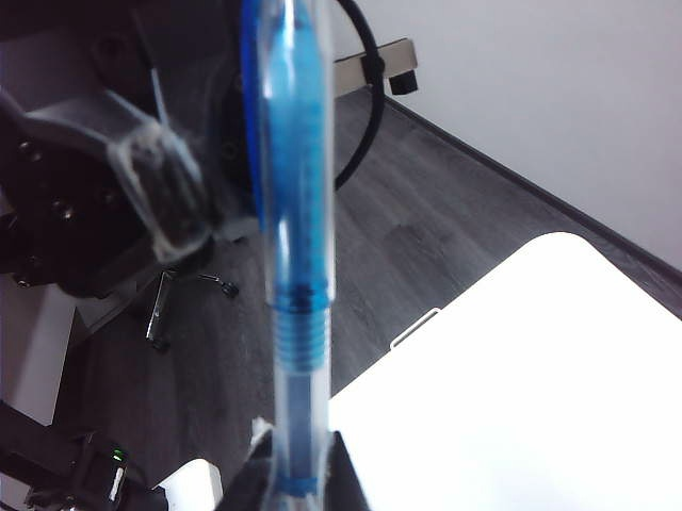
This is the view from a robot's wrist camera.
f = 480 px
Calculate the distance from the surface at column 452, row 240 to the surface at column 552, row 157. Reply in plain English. 1.6 ft
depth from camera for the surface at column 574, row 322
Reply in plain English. It's roughly 1.8 ft from the lens.
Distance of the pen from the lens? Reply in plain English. Close to 0.3 ft.
